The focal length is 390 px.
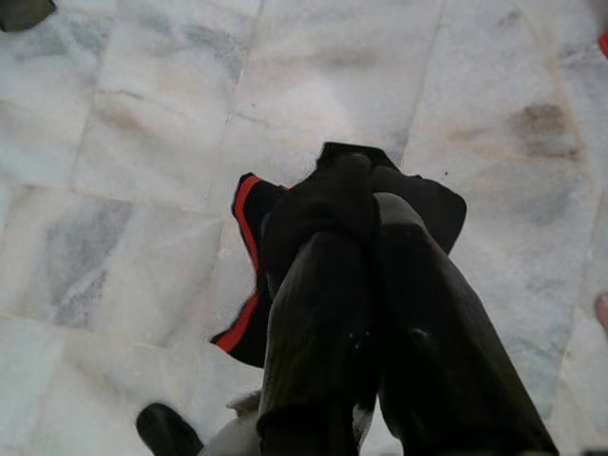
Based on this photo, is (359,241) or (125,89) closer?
(359,241)

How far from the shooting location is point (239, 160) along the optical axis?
713mm

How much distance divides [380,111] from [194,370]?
57.4 centimetres

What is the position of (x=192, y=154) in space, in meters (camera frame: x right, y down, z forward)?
(-0.214, -0.135, 0.724)

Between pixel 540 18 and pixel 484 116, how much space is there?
21.1 centimetres

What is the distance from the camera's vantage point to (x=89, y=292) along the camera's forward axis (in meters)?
0.719

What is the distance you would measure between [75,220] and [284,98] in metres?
0.465

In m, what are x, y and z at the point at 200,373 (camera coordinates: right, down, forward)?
(-0.185, 0.261, 0.678)

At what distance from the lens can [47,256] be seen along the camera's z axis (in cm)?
73.7

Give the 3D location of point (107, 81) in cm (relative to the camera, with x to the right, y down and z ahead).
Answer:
(-39.6, -29.0, 76.2)

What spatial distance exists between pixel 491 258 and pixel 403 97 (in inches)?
12.93

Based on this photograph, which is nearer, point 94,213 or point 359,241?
point 359,241

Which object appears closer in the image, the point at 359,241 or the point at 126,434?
the point at 359,241

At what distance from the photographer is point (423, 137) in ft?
2.280

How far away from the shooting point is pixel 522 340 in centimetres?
64.7

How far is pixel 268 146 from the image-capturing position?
71.1 centimetres

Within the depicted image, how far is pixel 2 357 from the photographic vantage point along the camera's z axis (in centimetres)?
72.7

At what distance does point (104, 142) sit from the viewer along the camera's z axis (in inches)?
29.46

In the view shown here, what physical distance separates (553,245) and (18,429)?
101.8 cm

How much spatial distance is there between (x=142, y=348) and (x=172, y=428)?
0.488 feet

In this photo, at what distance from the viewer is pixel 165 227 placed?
71.5 cm

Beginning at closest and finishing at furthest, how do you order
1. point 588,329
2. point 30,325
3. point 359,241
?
point 359,241 < point 588,329 < point 30,325

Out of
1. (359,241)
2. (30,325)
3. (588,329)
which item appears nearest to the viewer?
(359,241)
